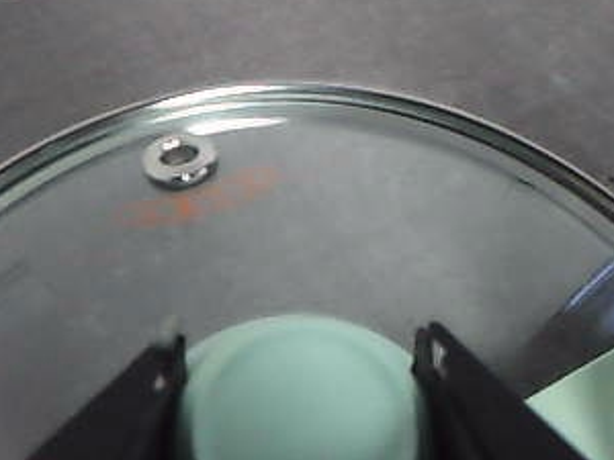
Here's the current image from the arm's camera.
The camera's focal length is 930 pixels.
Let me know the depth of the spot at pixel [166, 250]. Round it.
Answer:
Its depth is about 16 centimeters.
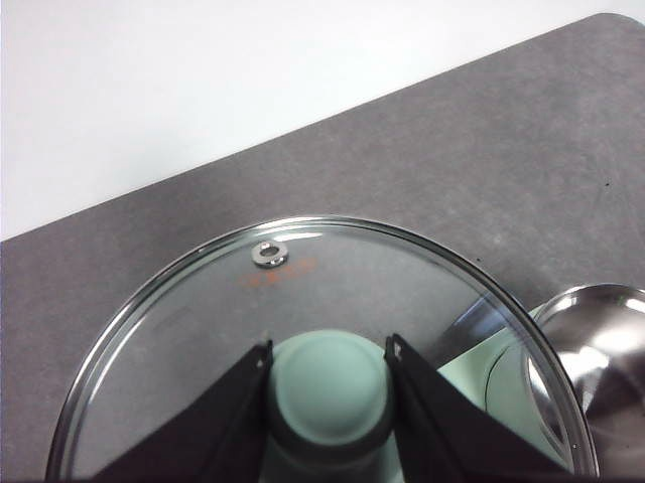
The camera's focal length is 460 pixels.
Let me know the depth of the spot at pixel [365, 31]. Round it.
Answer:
Its depth is about 58 centimeters.
